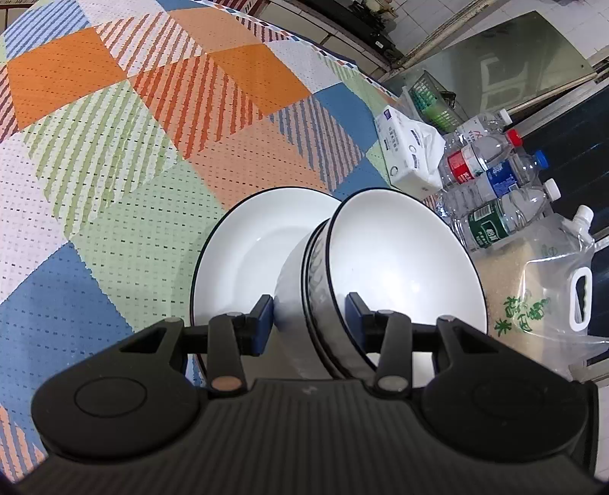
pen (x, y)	pen not found
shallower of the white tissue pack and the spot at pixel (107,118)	spot at pixel (107,118)
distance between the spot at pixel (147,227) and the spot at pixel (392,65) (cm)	132.8
